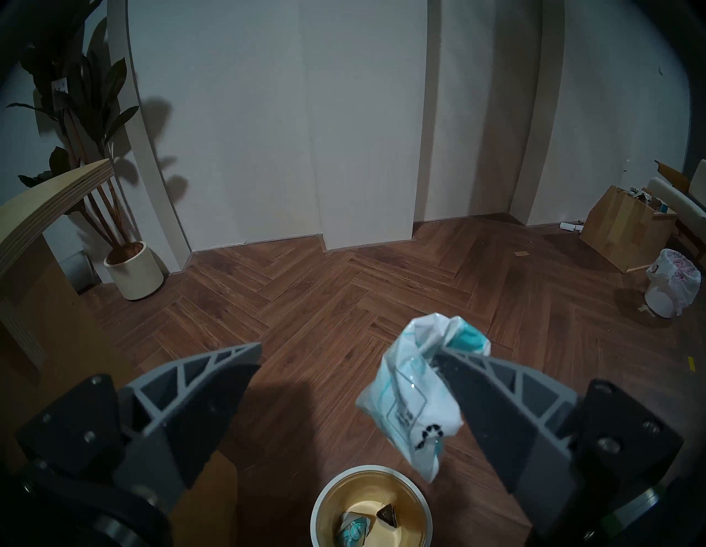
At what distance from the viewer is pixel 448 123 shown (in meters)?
1.364

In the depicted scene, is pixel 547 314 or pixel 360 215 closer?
pixel 547 314

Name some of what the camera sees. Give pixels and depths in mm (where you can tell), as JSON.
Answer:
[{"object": "round cream-white trash bin", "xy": [319, 507], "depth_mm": 411}, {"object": "crumpled white-and-teal packet", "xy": [416, 390]}, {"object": "dark scrap", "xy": [386, 511], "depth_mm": 493}, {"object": "teal-printed packet", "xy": [353, 530], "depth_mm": 477}]

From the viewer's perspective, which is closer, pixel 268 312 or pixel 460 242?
pixel 268 312

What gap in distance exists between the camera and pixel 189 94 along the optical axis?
1.074m

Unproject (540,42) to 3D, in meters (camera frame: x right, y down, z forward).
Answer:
(1.059, -1.281, 1.132)

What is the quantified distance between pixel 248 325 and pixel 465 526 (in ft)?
3.087

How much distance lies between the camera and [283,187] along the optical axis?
1415 millimetres

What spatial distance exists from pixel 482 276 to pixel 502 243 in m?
0.365

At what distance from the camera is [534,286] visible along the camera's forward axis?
1.159 m

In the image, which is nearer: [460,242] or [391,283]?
[391,283]

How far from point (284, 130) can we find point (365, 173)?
1.471ft

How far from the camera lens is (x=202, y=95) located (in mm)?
1088

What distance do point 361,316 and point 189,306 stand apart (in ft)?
2.503

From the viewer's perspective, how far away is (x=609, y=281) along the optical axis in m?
1.150

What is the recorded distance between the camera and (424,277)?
124.7cm

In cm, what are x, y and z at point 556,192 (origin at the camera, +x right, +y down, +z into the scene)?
(129.1, -50.6, 150.6)

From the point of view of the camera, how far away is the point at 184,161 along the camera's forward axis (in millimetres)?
1244
